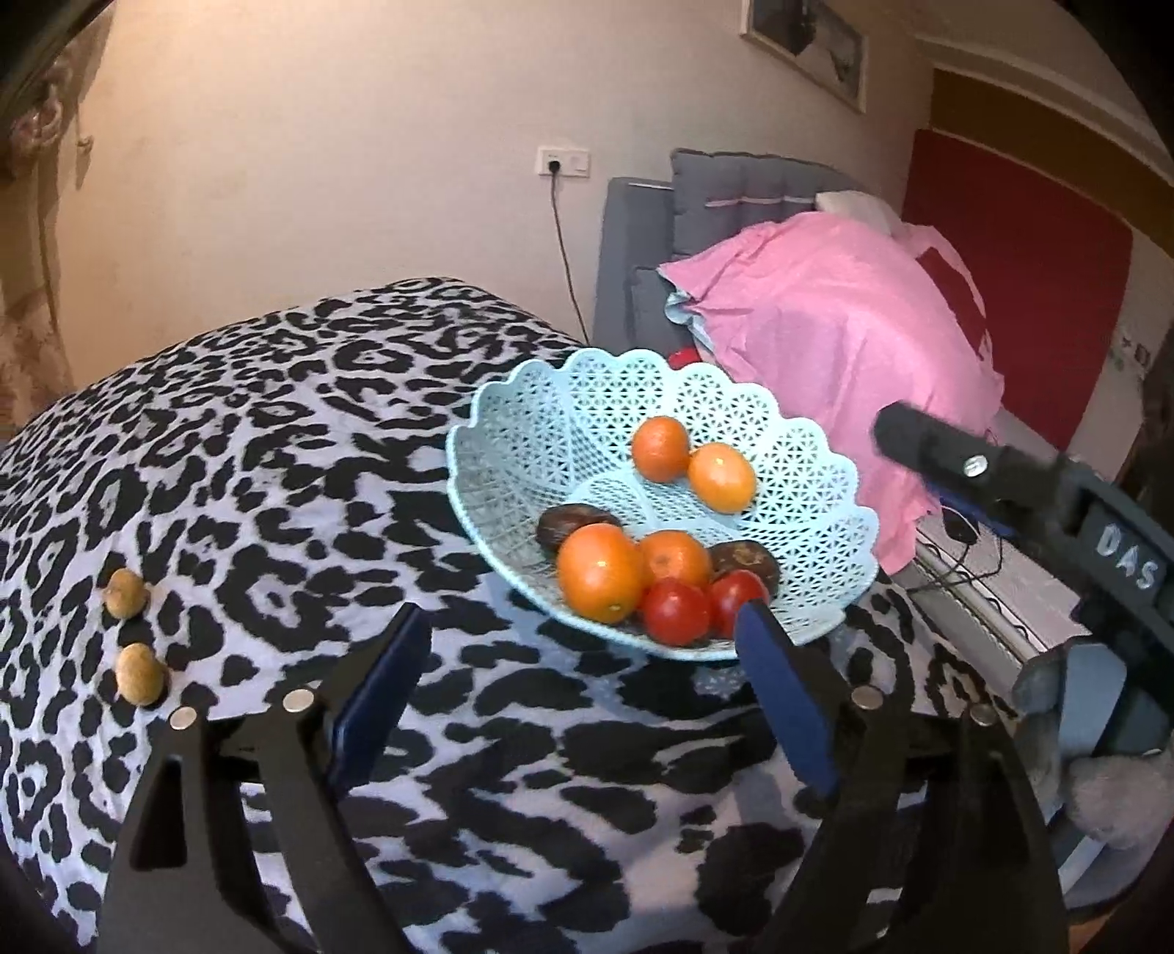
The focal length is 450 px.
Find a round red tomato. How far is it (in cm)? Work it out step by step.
Location: (674, 610)
Edges: (640, 612), (710, 612)
Size in pixels = 710 − 640 = 70 px
Actual size ≈ 2.7 cm
Distance = focal length × actual size / size in pixels = 450 × 2.7 / 70 = 17.4 cm
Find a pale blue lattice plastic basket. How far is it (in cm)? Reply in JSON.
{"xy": [544, 439], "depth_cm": 26.8}
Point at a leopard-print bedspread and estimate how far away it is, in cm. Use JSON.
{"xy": [569, 793], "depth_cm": 13.5}
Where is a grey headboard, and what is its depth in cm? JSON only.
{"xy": [719, 194], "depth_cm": 115.5}
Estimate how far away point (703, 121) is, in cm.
121.6
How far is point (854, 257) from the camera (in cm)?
95.6
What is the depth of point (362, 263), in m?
0.99
